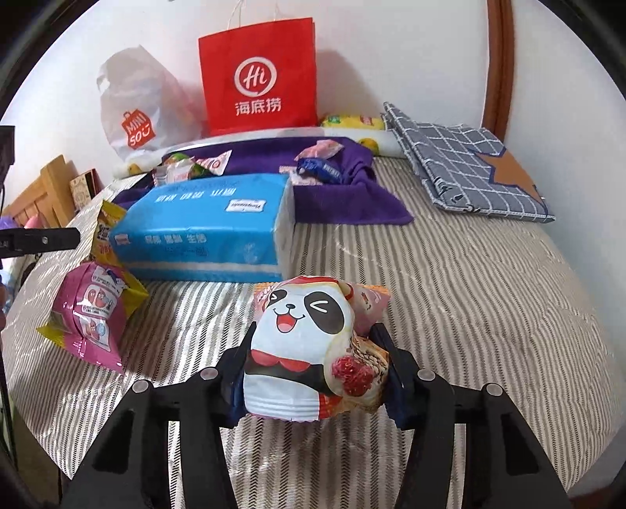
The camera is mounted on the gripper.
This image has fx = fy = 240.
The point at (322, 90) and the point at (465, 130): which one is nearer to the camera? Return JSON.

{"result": "point at (465, 130)"}

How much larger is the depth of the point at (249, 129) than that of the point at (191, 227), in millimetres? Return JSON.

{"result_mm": 270}

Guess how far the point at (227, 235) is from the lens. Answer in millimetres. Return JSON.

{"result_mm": 146}

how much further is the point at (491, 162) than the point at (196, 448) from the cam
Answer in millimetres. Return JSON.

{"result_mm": 288}

